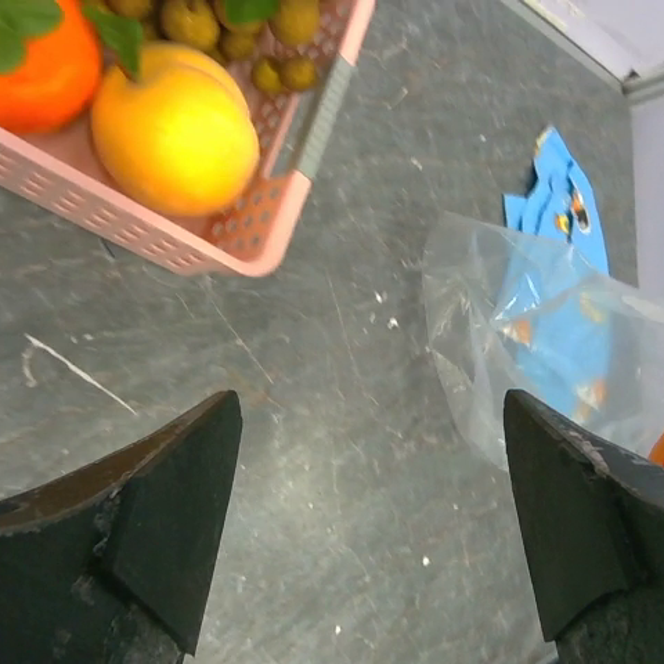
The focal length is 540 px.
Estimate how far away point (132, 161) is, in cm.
25.0
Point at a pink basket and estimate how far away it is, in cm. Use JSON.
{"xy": [54, 169], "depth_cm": 20.7}
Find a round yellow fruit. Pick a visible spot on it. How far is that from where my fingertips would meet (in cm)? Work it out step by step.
Where the fingertips would meet: pixel (369, 401), depth ≈ 14.9 cm
Round yellow fruit: pixel (293, 24), depth ≈ 27.4 cm
Forward = object depth − fingertip depth = 27.4 − 14.9 = 12.5 cm
Right of the fingertips ≈ -4.1 cm
Down from the fingertips ≈ -17.6 cm
Distance = √(forward² + right² + down²) = √(12.5² + (-4.1)² + (-17.6)²) = 22.0 cm
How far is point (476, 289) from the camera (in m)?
0.517
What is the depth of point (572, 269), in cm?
61.1
